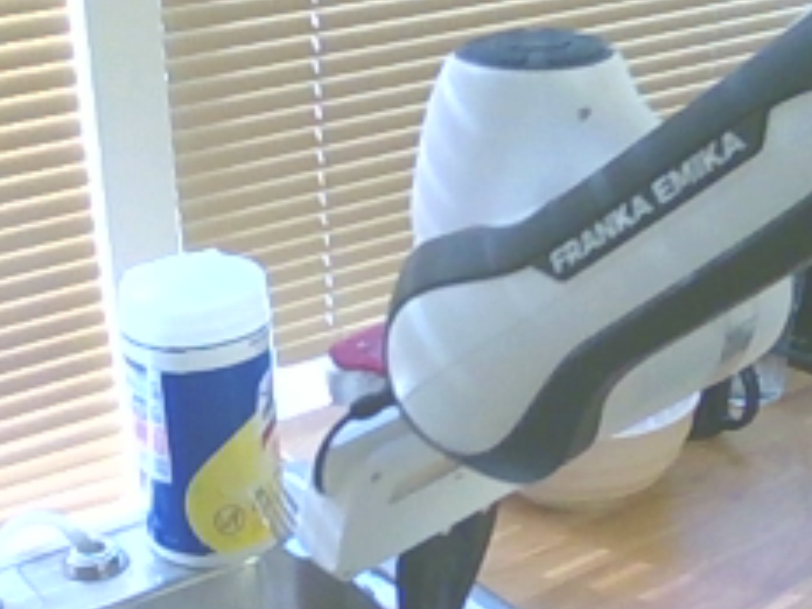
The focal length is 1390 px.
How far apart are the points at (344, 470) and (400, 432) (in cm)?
3.3
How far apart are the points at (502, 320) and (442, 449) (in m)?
0.188
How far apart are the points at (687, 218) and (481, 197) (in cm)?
16.2
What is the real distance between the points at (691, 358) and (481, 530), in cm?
24.6
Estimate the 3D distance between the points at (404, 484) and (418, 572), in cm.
10.7
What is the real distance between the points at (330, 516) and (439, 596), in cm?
12.7
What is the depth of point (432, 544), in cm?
73.4
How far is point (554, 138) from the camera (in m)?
0.579
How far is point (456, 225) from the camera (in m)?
0.610
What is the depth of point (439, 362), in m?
0.519
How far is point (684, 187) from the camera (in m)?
0.441
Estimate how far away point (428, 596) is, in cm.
76.6
